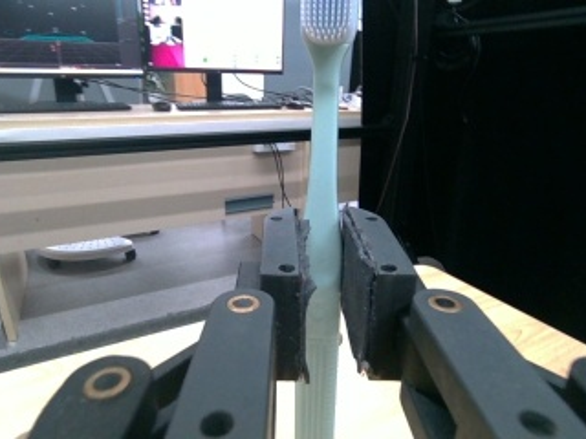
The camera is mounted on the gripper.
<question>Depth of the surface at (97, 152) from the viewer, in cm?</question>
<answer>101.2 centimetres</answer>
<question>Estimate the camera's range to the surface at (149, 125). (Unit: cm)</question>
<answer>122.1 centimetres</answer>
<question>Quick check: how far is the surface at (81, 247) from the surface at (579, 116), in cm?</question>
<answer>197.6 centimetres</answer>
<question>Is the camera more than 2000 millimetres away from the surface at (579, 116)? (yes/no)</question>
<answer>no</answer>
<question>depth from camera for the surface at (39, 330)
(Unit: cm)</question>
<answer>141.8 centimetres</answer>
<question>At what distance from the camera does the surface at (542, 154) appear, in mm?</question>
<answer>1188 millimetres</answer>
